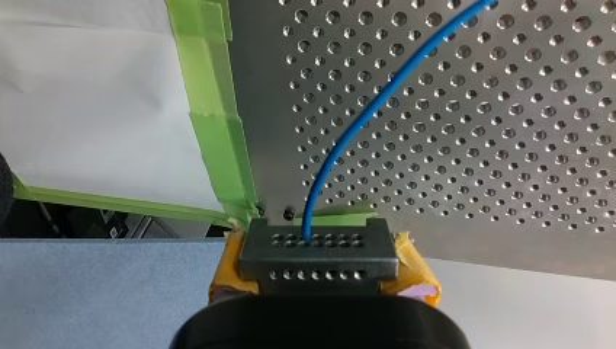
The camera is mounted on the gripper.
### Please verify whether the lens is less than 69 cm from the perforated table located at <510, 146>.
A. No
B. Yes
B

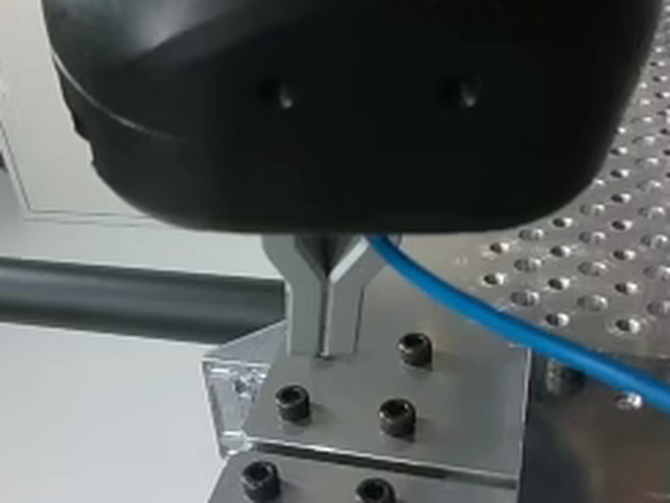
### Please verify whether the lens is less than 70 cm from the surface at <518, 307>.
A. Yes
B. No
A

